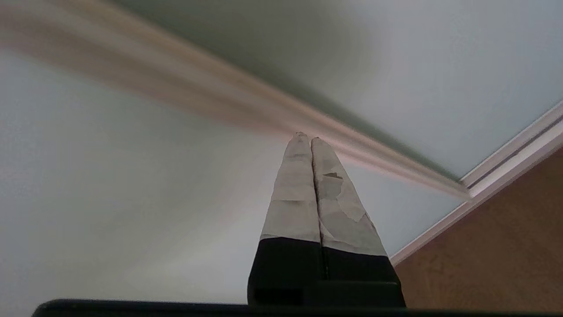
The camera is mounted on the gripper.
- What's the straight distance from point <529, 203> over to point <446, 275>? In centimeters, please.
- 25.1 centimeters.
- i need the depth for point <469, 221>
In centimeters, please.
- 69.2 centimeters.
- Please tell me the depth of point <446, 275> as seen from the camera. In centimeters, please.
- 69.1 centimeters.
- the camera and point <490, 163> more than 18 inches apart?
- Yes.
